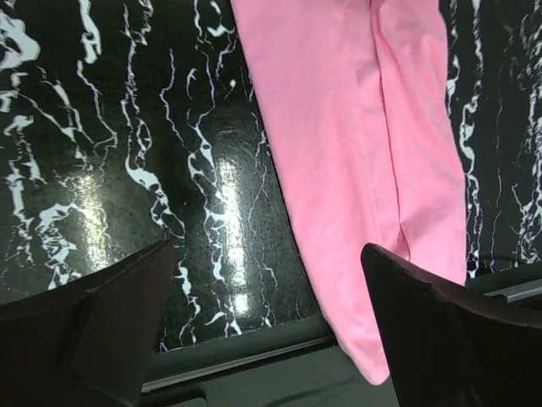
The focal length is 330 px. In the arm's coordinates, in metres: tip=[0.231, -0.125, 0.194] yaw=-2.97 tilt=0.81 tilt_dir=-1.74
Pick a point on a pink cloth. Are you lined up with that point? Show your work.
Pink cloth: pixel (349, 72)
Spot straight below the gripper: (207, 204)
Offset right in the picture ≈ 0.148 m
Offset up in the picture ≈ 0.139 m
Picture right, in the arm's axes = (cos(yaw), sin(yaw)) = (cos(-2.97), sin(-2.97)) = (-0.985, -0.171)
Picture up, in the arm's axes = (-sin(yaw), cos(yaw)) = (0.171, -0.985)
Move = offset right × picture right + offset up × picture up = 0.148 × (-0.985, -0.171) + 0.139 × (0.171, -0.985) = (-0.122, -0.162) m
Target = tip + move = (0.231, -0.125) + (-0.122, -0.162) = (0.109, -0.287) m
Length of the move = √((-0.122)² + (-0.162)²) = 0.203 m
Lined up (within 0.02 m)? 0.203 ≥ 0.02, so no
